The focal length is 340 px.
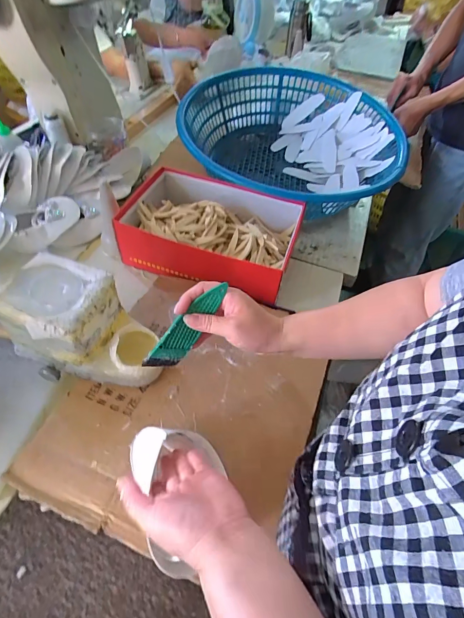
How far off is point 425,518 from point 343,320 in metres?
0.232

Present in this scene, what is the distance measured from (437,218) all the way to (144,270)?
3.383 feet

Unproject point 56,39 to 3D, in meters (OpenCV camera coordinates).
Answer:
(-0.431, -0.664, 0.824)

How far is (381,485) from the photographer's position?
8.65 inches

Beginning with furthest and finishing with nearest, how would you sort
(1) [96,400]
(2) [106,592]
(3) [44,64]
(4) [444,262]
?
(4) [444,262] → (3) [44,64] → (1) [96,400] → (2) [106,592]

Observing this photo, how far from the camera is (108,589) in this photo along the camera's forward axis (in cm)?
37.8

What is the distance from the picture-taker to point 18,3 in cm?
72.8

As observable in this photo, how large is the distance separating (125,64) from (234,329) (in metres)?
1.248

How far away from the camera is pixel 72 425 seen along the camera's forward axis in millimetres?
469

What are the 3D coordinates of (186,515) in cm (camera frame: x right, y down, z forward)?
(-3.7, 17.0, 28.3)

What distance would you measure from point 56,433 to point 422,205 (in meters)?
1.232

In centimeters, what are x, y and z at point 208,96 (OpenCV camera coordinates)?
(-6.2, -56.1, 87.8)

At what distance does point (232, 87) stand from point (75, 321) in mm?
823

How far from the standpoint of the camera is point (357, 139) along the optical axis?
2.965 feet

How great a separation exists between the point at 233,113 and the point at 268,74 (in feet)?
0.462

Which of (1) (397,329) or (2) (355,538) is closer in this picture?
(2) (355,538)

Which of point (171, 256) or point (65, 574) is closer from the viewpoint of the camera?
point (65, 574)

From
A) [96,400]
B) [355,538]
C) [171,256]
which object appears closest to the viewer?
[355,538]

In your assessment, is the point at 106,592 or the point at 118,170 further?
the point at 118,170

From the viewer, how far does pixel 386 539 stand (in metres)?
0.197

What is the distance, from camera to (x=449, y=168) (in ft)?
3.441

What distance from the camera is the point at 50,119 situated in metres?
0.894

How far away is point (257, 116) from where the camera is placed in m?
0.994
